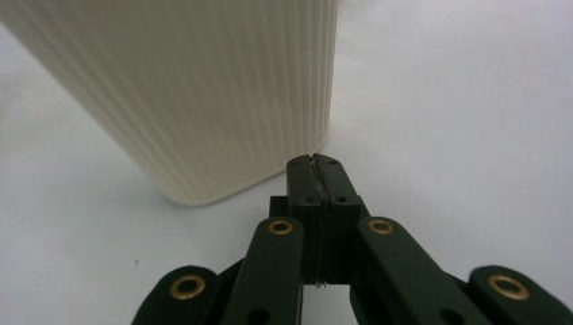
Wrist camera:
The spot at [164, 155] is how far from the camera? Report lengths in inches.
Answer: about 4.5 in
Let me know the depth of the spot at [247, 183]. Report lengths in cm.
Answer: about 14.6 cm
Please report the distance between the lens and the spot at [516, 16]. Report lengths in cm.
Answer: about 20.6 cm
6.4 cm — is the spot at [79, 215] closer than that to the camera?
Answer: no
